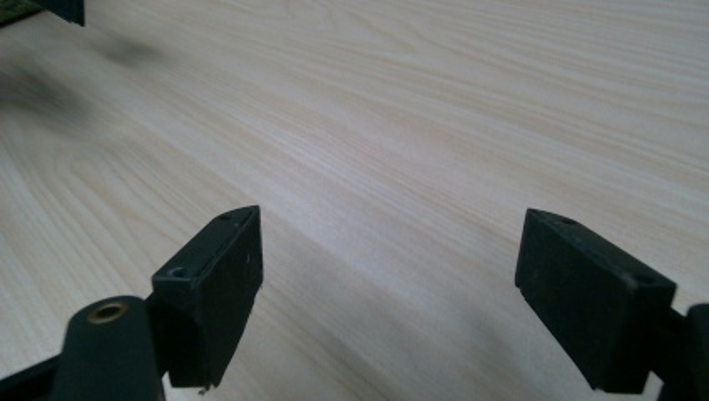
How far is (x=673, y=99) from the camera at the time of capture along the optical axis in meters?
0.171

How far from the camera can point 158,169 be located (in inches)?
6.77

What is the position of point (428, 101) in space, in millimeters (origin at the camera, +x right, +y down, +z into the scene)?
(38, -51, 186)

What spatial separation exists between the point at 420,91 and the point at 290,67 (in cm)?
7.9

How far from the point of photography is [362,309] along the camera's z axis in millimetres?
123

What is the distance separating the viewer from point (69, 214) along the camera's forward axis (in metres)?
0.159

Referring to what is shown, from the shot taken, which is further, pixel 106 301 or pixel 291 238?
pixel 291 238

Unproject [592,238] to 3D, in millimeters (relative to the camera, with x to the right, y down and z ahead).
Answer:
(50, 8, 75)

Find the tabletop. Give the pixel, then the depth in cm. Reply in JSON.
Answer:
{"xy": [402, 126], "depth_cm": 17.6}

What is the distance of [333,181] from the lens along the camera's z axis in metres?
0.158

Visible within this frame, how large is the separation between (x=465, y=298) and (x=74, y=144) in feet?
0.674

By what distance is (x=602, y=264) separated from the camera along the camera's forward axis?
0.066m

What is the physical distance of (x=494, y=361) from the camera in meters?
0.110

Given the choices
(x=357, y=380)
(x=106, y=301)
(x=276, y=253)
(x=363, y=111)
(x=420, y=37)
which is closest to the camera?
(x=106, y=301)

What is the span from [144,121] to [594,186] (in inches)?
8.62

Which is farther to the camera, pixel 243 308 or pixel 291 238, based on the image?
pixel 291 238

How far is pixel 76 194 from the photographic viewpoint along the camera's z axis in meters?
0.167

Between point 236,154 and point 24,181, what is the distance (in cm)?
10.5
